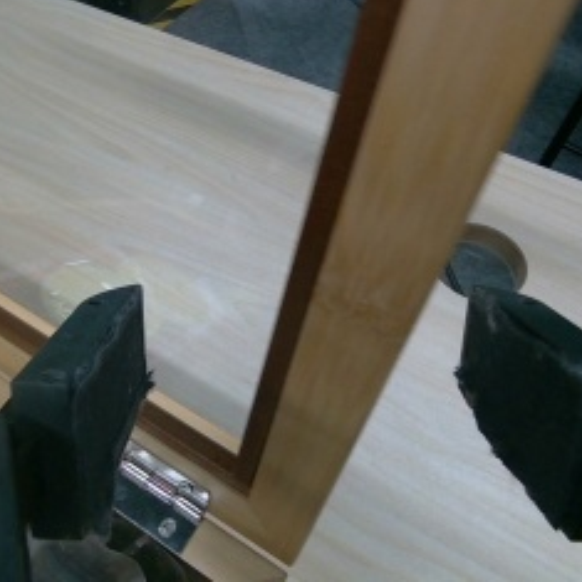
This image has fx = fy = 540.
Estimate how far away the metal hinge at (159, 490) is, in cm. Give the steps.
Real size ~ 1.8 cm
Edges: (137, 524), (173, 470)
Size in the image = sqrt((173 - 137)**2 + (524 - 470)**2) = 65 px
Depth = focal length * real size / size in the image = 540 * 1.8 / 65 = 15.0 cm
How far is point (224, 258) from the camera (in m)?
0.288
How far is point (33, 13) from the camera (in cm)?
41.4
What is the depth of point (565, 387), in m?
0.067
